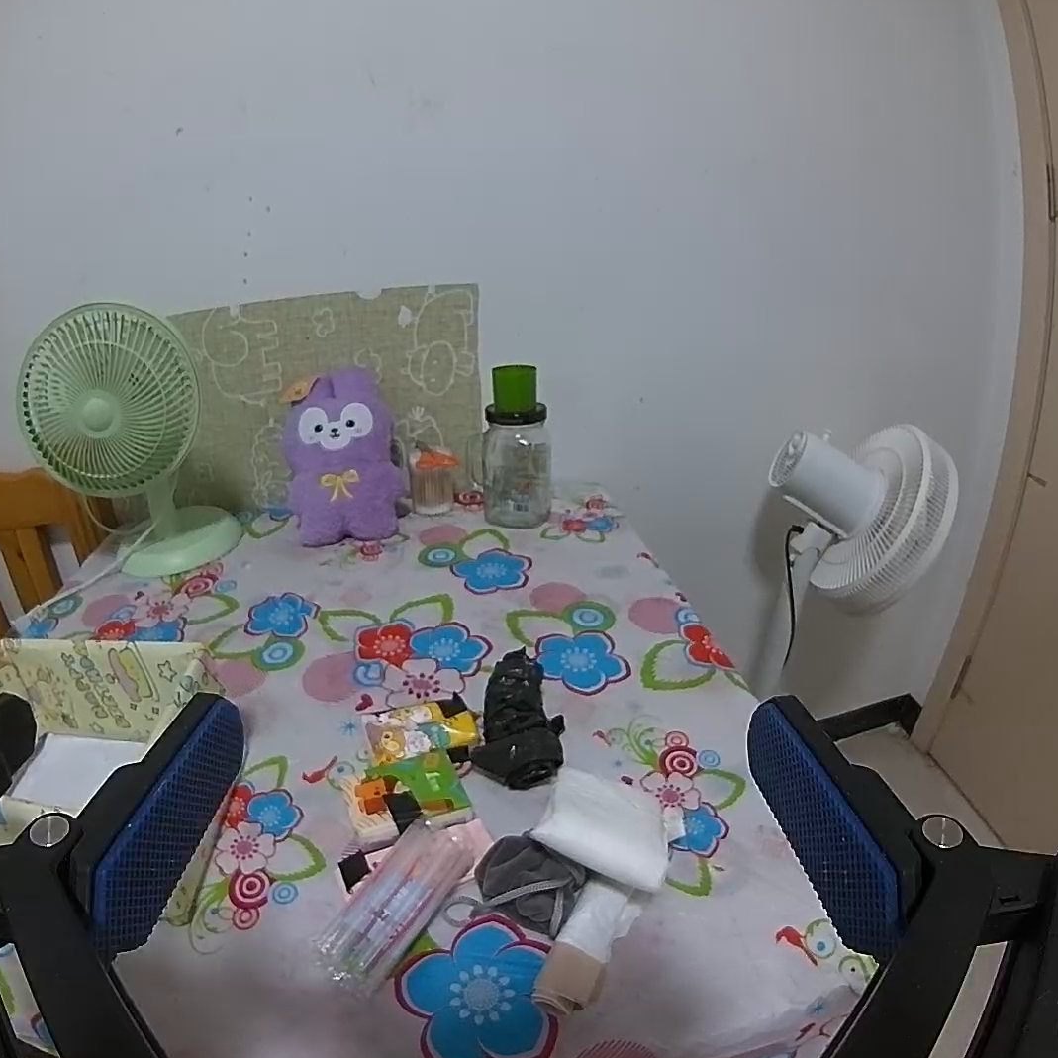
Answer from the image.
### If I tell a helper to swap the purple plush with the white floor fan, in which direction would they carry the white floor fan across the image, left or right?
1: right 2: left
2

### Pick the item nearer the photo's right edge: the beige sock at 574,972 or the purple plush?
1: the purple plush 2: the beige sock
2

### Is less or more of the white floor fan found on the photo's right half than on its left half?
1: more 2: less
1

### Relative to the yellow patterned fabric box at 94,690, is the camera's pointing error a rightward one?
1: no 2: yes
2

